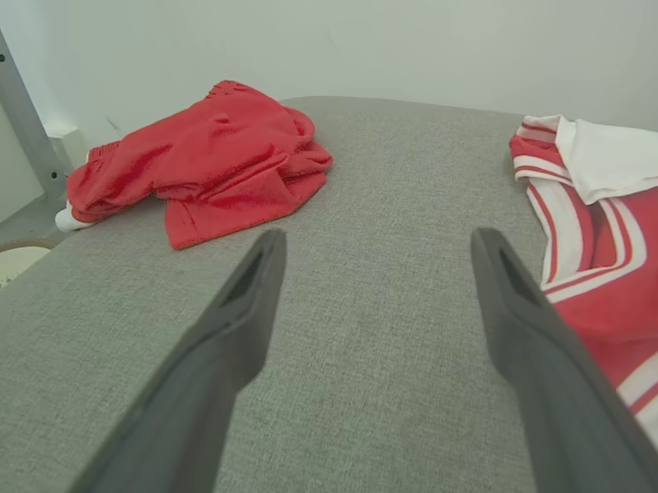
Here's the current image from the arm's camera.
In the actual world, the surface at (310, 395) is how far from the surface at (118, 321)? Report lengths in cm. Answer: 12.7
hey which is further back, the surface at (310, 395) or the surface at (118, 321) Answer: surface at (118, 321)
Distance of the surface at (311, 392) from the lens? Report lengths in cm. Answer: 22.1
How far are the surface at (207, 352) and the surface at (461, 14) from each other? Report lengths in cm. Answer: 62.1
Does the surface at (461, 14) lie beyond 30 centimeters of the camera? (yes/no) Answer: Yes
